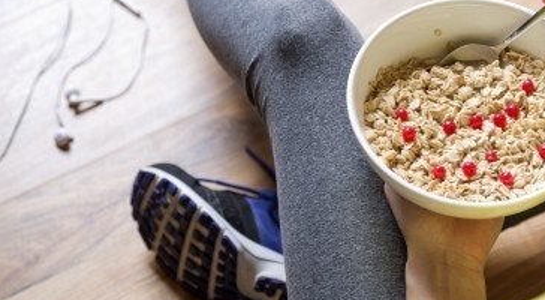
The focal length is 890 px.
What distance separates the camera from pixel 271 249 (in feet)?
3.78

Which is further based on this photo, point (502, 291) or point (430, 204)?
point (502, 291)

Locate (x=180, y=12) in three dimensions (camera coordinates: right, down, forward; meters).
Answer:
(-0.14, -0.21, 1.39)

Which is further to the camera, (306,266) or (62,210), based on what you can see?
(62,210)

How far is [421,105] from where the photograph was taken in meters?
0.94

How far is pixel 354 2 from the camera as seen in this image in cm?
137

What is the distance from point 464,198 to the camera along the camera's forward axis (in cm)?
87

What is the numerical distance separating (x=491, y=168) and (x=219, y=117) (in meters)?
0.52

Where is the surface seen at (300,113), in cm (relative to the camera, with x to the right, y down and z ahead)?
(3, -4, 95)

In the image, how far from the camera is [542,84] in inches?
36.8

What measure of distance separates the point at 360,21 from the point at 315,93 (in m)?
0.43

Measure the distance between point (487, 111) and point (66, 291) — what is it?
24.5 inches

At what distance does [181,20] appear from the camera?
4.52ft

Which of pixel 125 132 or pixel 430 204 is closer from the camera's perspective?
pixel 430 204

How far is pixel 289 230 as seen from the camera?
94cm

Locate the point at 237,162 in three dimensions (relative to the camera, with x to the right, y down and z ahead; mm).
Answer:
(-50, 18, 1287)

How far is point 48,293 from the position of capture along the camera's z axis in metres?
1.22

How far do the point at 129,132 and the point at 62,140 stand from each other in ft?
0.31

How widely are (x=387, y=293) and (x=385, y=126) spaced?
0.17m

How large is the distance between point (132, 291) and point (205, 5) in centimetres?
40

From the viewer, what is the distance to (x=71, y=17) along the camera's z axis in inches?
54.7
